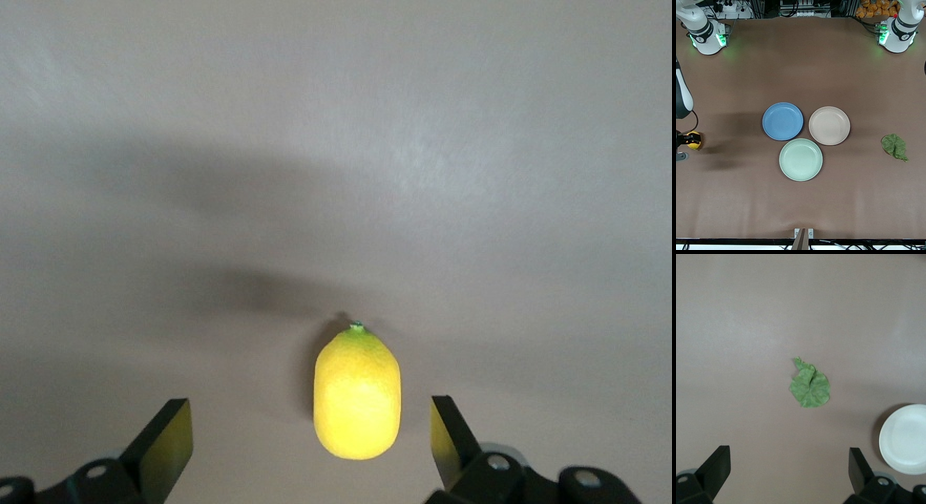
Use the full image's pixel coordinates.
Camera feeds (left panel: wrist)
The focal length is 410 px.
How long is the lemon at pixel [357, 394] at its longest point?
About 84 mm.
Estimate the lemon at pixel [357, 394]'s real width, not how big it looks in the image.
About 54 mm.
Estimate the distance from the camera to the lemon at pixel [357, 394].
About 236 mm.
